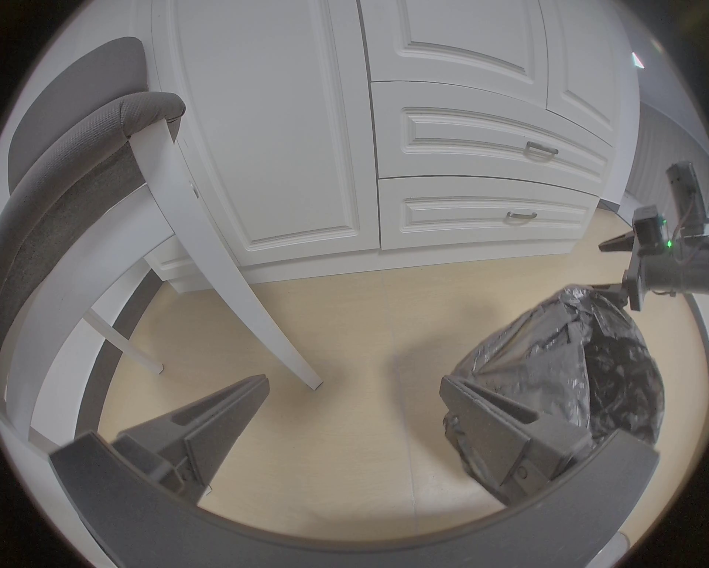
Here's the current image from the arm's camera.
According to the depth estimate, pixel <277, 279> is 56.2 centimeters from the camera.
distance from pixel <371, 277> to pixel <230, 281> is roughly 42.3 centimeters
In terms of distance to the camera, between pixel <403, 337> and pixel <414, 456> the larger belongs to pixel <403, 337>.
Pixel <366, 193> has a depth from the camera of 38.0 centimeters.
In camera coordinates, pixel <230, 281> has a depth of 14.2 centimeters.
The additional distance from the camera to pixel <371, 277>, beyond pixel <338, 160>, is 20.8 centimeters.
